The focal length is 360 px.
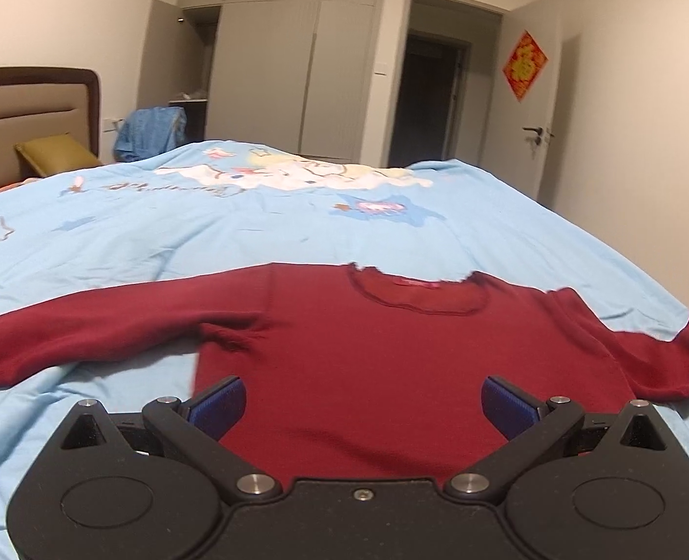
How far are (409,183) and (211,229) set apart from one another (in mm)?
795

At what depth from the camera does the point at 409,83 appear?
12.442 ft

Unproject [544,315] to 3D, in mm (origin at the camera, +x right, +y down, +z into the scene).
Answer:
(234, 41, 382)

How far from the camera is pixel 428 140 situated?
13.382 feet

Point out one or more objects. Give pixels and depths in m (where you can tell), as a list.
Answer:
- red decoration [526,65]: 1.959 m
- open wardrobe [272,60]: 2.424 m
- headboard [32,114]
- dark doorway [428,99]: 3.889 m
- light blue bedspread [213,231]: 0.564 m
- dark red sweater [389,359]: 0.296 m

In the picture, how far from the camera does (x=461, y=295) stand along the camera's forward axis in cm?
43.2

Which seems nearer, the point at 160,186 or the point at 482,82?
the point at 160,186

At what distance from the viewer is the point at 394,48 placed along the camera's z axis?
7.786 feet

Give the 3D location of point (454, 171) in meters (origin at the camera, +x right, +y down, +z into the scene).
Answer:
(0.446, -0.447, 1.404)

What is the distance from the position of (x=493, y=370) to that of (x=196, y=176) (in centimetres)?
107.1

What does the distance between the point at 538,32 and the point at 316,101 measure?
5.604 ft

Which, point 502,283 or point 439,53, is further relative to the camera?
point 439,53

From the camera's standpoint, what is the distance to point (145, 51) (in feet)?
6.85

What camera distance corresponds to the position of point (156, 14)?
6.621 feet

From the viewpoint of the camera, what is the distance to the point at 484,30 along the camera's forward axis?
3.00 m

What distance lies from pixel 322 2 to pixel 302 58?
1.686ft

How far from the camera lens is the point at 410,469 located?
0.19m

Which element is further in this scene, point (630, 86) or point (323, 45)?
point (323, 45)
